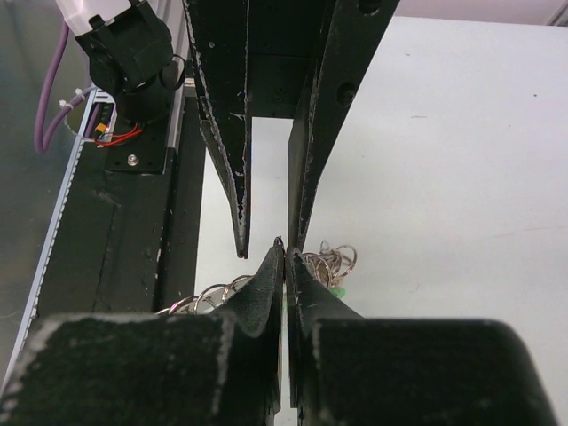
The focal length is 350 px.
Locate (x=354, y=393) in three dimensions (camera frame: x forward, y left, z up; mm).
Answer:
(30, -6, -16)

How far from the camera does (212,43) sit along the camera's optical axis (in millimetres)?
117

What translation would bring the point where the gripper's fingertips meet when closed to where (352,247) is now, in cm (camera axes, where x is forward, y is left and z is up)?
(26.7, -7.8, -2.1)

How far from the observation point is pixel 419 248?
1.380 ft

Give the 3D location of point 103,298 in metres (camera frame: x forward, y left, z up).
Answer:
(0.368, 0.198, -0.089)

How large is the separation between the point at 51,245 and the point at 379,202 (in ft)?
1.301

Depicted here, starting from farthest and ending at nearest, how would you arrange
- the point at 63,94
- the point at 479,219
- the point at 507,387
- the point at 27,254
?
the point at 63,94 > the point at 479,219 > the point at 27,254 > the point at 507,387

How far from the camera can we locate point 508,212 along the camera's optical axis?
0.451 m

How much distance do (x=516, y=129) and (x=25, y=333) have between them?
2.246 ft

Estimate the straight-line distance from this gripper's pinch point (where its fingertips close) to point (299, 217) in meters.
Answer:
0.017

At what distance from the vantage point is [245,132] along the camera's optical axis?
0.136 metres

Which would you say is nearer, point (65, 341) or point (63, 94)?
point (65, 341)

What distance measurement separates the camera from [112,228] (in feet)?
1.330

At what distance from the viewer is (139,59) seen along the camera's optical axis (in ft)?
1.223

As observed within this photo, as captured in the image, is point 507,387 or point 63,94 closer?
point 507,387

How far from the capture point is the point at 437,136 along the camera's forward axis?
50.7 centimetres

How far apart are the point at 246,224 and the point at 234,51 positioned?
73 mm

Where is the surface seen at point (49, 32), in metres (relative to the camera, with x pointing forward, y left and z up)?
(0.564, 0.392, 0.300)

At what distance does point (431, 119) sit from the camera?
52.2 centimetres

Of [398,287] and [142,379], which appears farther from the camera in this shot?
[398,287]

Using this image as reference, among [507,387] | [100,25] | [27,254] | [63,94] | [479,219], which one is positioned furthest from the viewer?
[63,94]

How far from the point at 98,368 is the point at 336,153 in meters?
0.468

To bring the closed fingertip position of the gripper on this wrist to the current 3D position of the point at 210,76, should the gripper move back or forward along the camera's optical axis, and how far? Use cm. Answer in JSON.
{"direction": "back", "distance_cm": 2.5}

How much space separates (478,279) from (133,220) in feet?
1.359

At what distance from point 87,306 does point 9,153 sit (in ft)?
0.819

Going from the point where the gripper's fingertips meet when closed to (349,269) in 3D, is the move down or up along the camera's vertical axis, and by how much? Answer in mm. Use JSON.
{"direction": "down", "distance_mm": 46}

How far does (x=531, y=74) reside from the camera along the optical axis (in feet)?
1.908
